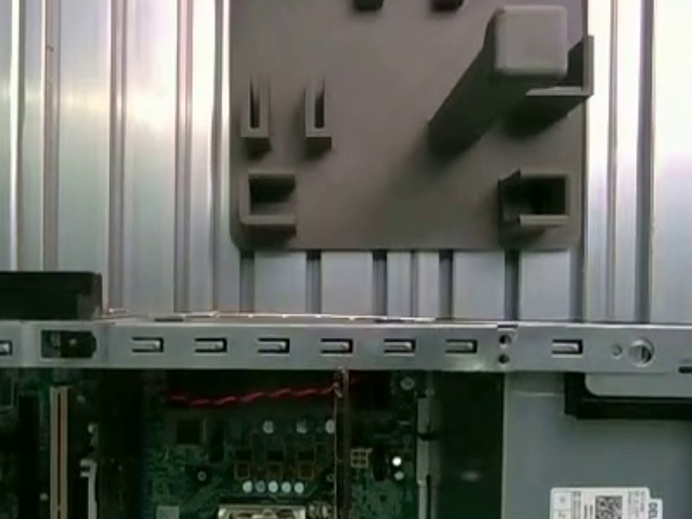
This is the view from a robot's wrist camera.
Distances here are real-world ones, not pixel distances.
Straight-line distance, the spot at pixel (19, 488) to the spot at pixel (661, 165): 425 millimeters.
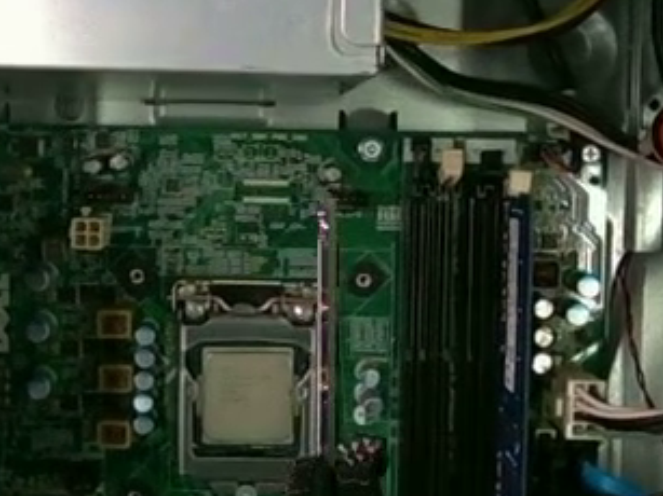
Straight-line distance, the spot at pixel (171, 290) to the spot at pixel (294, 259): 42 millimeters.
